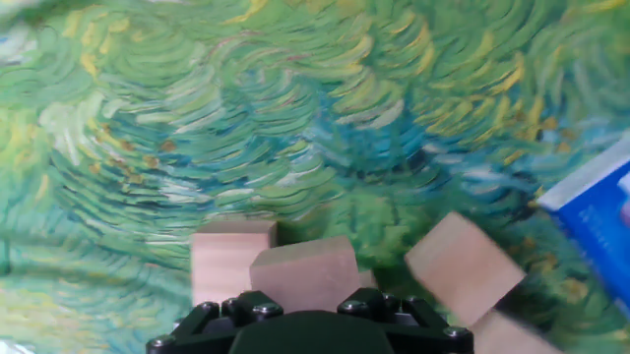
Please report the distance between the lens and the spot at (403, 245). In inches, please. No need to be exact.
15 in
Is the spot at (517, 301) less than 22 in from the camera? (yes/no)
yes
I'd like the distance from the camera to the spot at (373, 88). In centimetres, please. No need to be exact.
39 cm
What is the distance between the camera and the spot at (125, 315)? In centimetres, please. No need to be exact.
40 cm
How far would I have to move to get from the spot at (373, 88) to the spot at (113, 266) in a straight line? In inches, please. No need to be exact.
11 in
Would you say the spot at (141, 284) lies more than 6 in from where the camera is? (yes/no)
yes
